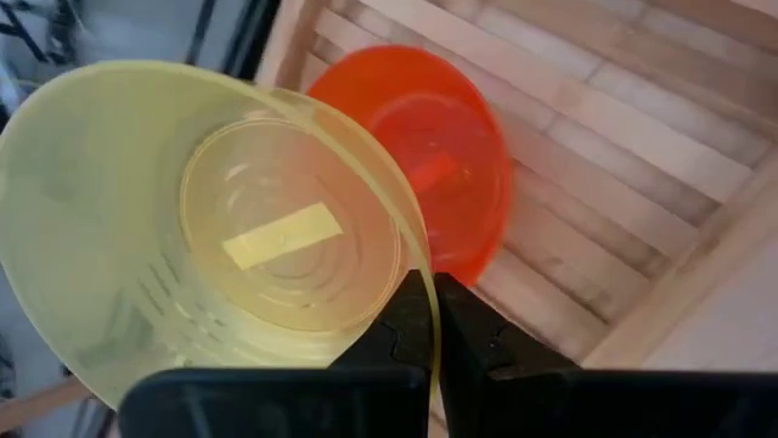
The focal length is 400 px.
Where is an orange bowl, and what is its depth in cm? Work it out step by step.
Location: (433, 153)
Opposite edges: (363, 49), (500, 242)
Size in the image = √((500 − 363)² + (242 − 49)²) = 237 px
Physical size ≈ 11.4 cm
Depth = focal length × physical size ÷ size in the image = 400 × 11.4 ÷ 237 = 19.2 cm
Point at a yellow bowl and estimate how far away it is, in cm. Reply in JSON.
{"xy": [208, 231], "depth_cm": 13.4}
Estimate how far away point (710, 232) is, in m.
0.16
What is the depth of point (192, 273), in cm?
13.9
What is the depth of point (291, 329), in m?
0.14
